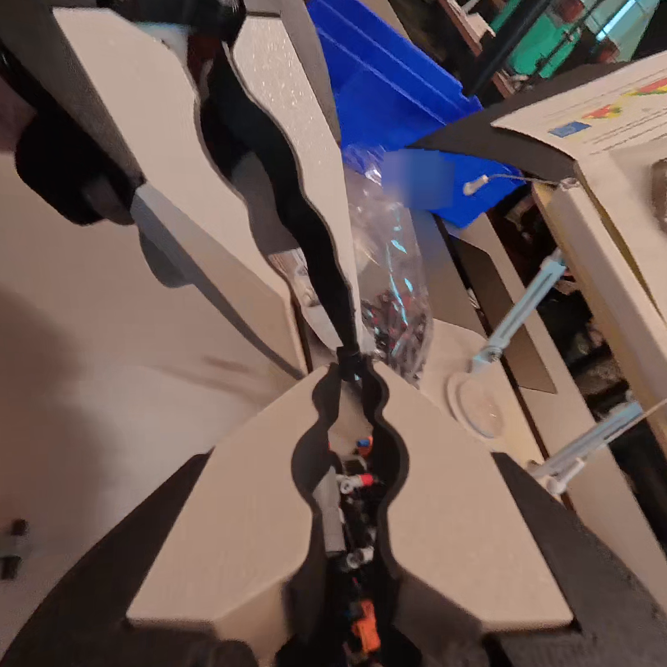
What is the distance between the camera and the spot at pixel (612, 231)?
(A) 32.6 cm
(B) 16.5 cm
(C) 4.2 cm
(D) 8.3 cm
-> (A) 32.6 cm
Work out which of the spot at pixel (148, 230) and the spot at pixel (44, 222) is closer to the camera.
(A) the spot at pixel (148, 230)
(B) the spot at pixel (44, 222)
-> (A) the spot at pixel (148, 230)
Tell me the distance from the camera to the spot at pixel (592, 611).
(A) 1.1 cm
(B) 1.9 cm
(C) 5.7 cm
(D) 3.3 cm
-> (C) 5.7 cm
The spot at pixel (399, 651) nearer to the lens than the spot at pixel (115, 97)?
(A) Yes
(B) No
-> (B) No
